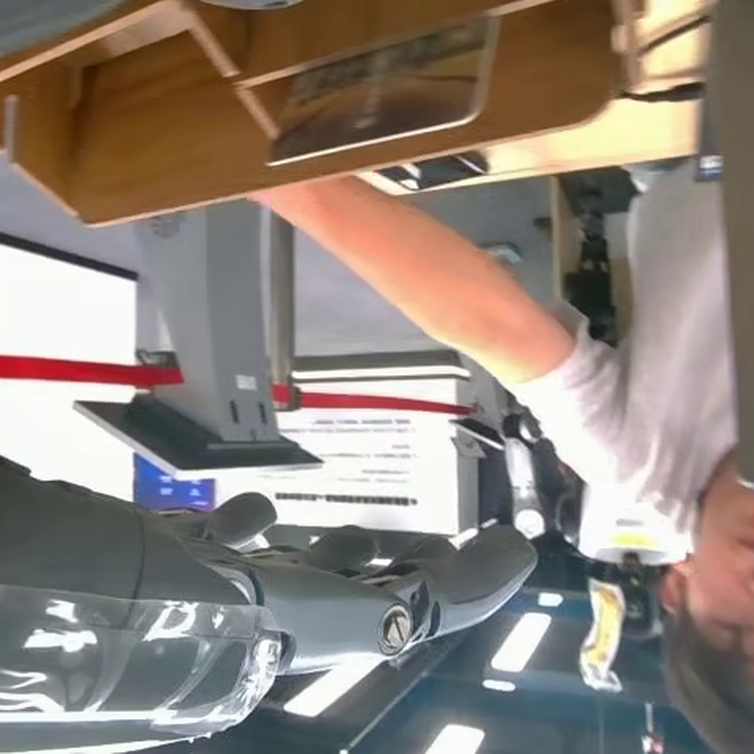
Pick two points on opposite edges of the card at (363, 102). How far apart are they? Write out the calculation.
Actual size ~ 5.5 cm
Endpoints: (276, 129), (493, 62)
Size in pixels = sqrt((493 - 276)**2 + (129 - 62)**2) = 227 px
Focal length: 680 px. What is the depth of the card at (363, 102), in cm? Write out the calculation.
Distance = focal length * actual size / size in pixels = 680 * 5.5 / 227 = 16.5 cm
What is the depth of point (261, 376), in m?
1.43
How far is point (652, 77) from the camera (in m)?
0.40
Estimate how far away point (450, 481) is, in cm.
562.8
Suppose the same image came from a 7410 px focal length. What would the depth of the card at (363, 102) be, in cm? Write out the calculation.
Distance = focal length * actual size / size in pixels = 7410 * 5.5 / 227 = 179.5 cm
